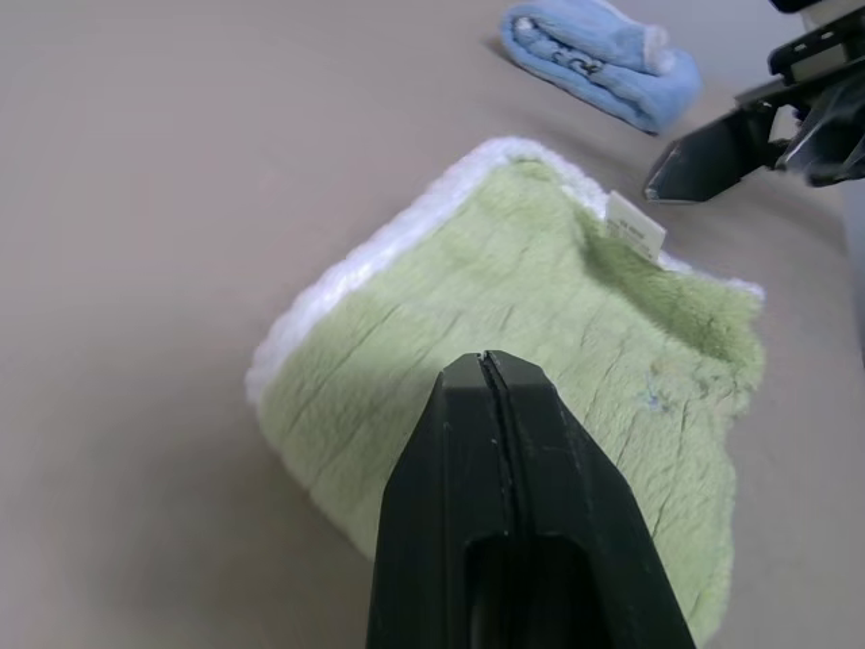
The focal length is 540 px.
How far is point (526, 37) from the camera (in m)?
0.432
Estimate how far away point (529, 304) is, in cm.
14.3
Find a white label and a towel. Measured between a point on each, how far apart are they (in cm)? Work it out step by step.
White label: pixel (629, 223), depth ≈ 16.7 cm
Towel: pixel (503, 260), depth ≈ 15.1 cm
Gap across the image ≈ 4.4 cm
Depth gap = 16.7 - 15.1 = 1.6 cm
Total distance = √(gap across the image² + depth gap²) = √(4.4² + 1.6²) = 4.7 cm
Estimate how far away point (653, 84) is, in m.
0.409
